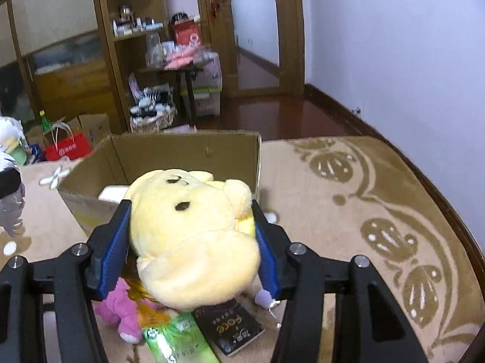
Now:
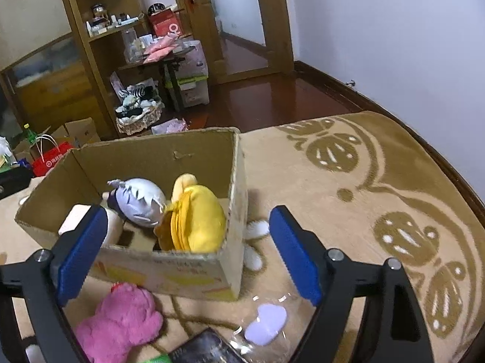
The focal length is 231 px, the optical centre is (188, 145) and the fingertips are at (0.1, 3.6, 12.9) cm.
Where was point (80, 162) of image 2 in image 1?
[116, 149]
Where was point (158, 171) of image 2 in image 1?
[188, 163]
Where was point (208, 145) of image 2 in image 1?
[236, 145]
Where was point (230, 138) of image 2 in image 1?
[255, 141]
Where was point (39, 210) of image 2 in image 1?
[78, 183]
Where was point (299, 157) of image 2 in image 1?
[303, 167]
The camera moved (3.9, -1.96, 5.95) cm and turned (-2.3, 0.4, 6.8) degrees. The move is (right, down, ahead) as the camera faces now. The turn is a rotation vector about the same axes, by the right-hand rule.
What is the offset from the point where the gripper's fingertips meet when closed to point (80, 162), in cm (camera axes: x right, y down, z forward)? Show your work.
In image 1: (116, 149)
Lens distortion: too large to triangulate
Depth ~ 32.4 cm
Right of the camera ~ -16.6 cm
Down from the camera ~ 2.6 cm
From the fingertips = (right, down, depth) - fingertips = (-16.6, 2.6, 32.4) - (0.1, 3.6, 12.9) = (-16.7, -1.0, 19.5) cm
Would closing now pinch that exact spot? no
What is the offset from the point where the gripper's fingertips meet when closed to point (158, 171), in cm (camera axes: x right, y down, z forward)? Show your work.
In image 1: (188, 163)
Lens distortion: small
With the camera's turn undone = (188, 163) rotated by (2.3, -0.4, -6.8) degrees = (188, 154)
Shift in x = 188 - 158 = 30 px
Pixels from centre = 188 - 188 = 0 px
Depth = (focal length * move right - pixels from centre * move ahead) / shift = (231 * 3.9 - 0 * 5.95) / 30 = (900.9 - 0) / 30 = 900.9 / 30 = 30.0 cm
Right of the camera = (x - centre x) * depth / focal length = (158 - 188) * 30.0 / 231 = -3.9 cm
Down from the camera = (y - centre y) * depth / focal length = (171 - 145) * 30.0 / 231 = 3.4 cm
From the fingertips = (right, down, depth) - fingertips = (-3.9, 3.4, 30.0) - (0.1, 3.6, 12.9) = (-4.0, -0.2, 17.1) cm
Would closing now pinch that exact spot? no
